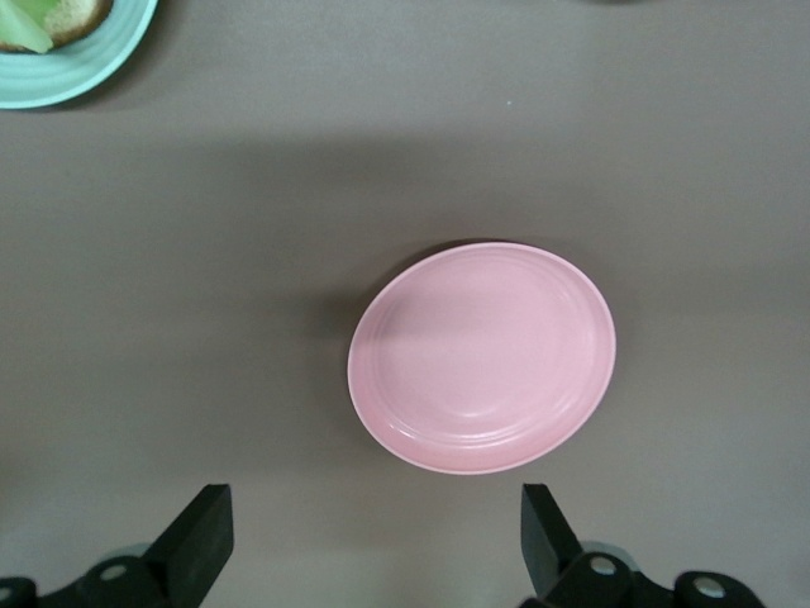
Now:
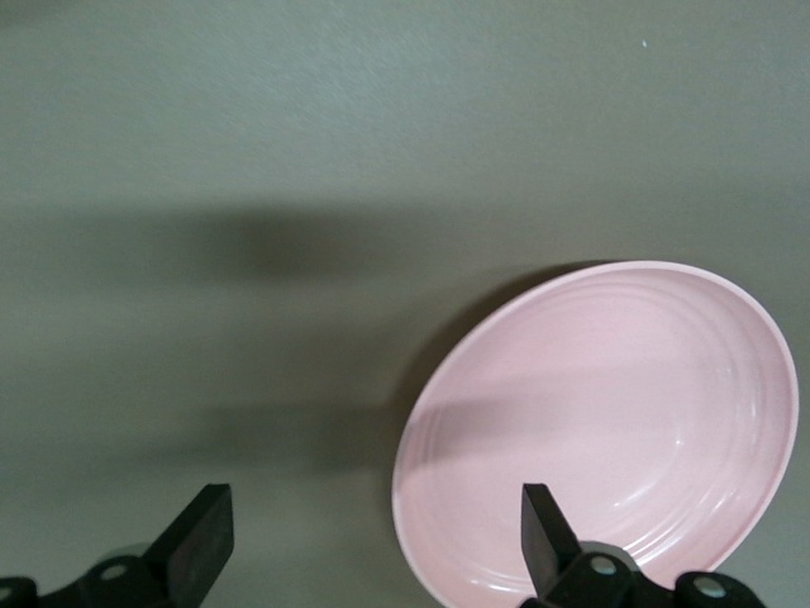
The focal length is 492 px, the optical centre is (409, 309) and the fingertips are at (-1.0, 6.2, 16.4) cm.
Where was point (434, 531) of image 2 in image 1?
[368, 390]
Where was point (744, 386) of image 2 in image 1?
[585, 324]
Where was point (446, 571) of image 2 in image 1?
[375, 415]
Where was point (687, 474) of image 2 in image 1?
[548, 383]
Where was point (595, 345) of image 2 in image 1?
[484, 289]
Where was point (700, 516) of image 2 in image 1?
[554, 413]
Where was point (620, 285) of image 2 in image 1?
[496, 255]
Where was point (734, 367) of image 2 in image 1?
[578, 313]
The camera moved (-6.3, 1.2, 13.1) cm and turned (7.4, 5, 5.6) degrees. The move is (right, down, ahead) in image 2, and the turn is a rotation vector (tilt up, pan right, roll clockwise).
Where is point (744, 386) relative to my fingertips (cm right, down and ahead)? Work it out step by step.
Same point in image 1: (585, 324)
Lens distortion: small
Without the rotation = (585, 324) rotated by (-7.4, -5, -5.6) degrees = (543, 372)
Parallax in x = 543 - 744 = -201 px
Pixels from centre = 543 - 409 = 134 px
Depth = (focal length · move right - pixels from centre · move ahead) / parallax = (492 · (-6.3) - 134 · 13.1) / (-201) = (-3099.6 - 1755.4) / (-201) = -4855 / (-201) = 24.2 cm
Right of the camera ≈ 16.7 cm
Down from the camera ≈ 3.9 cm
Offset = (right, down, depth) - fingertips = (16.7, 3.9, 24.2) - (-1.0, 6.2, 16.4) = (17.7, -2.3, 7.8) cm
Between the fingers? no
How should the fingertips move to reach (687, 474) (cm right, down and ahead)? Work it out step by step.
Same point in image 1: (548, 383)
Lens distortion: small
Without the rotation = (548, 383) rotated by (-7.4, -5, -5.6) degrees = (515, 435)
Parallax in x = 515 - 687 = -172 px
Pixels from centre = 515 - 409 = 106 px
Depth = (focal length · move right - pixels from centre · move ahead) / parallax = (492 · (-6.3) - 106 · 13.1) / (-172) = (-3099.6 - 1388.6) / (-172) = -4488.2 / (-172) = 26.1 cm
Right of the camera ≈ 15.0 cm
Down from the camera ≈ 8.8 cm
Offset = (right, down, depth) - fingertips = (15.0, 8.8, 26.1) - (-1.0, 6.2, 16.4) = (16.0, 2.6, 9.7) cm
Between the fingers? no
